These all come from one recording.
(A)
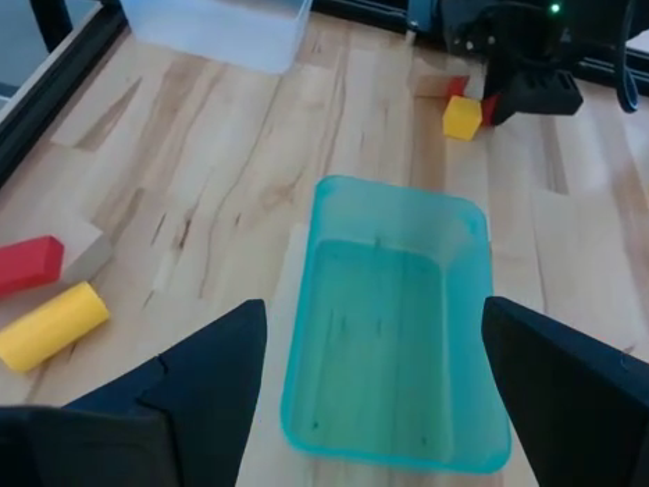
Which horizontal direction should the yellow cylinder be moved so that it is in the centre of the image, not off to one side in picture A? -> Right
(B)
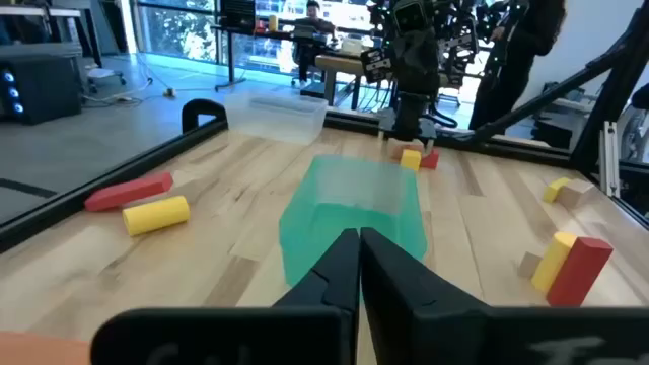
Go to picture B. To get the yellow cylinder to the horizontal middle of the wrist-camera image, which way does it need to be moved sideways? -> Right
